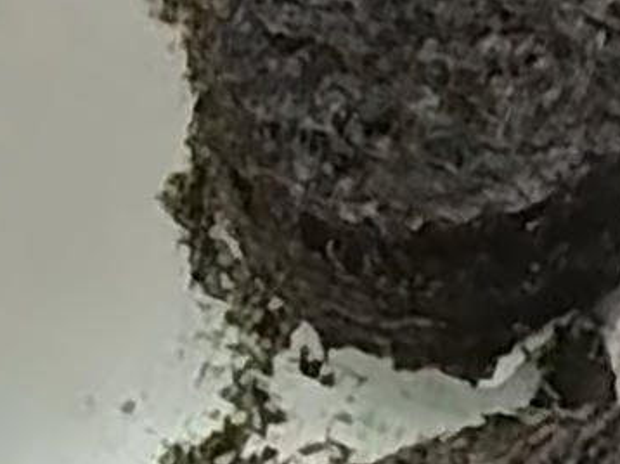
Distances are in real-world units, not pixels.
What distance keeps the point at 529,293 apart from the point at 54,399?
241 mm

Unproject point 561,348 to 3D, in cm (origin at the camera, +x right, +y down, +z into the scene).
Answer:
(11.8, 5.5, 63.2)

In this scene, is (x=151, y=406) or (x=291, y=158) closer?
(x=291, y=158)

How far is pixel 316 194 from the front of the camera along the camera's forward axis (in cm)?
51.9

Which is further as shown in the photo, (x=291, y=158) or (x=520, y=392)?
(x=520, y=392)

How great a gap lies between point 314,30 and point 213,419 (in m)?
0.20

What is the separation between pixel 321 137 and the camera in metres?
0.53

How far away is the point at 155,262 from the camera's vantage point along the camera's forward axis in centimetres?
68.8

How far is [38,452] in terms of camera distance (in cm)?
65.7

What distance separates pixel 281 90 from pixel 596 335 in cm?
20.5

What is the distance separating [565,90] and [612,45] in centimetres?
2.9

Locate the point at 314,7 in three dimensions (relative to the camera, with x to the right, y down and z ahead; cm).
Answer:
(0.2, -9.1, 55.1)

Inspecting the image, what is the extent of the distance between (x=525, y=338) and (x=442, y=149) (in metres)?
0.15

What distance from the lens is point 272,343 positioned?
2.160ft

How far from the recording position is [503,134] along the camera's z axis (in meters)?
0.53

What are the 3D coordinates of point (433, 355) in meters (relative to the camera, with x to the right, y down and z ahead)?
(0.059, 0.059, 0.646)

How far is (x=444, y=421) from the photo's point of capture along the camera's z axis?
636mm

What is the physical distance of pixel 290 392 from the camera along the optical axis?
650 millimetres

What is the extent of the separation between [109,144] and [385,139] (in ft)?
0.76

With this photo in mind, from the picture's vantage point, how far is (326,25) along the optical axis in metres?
0.55
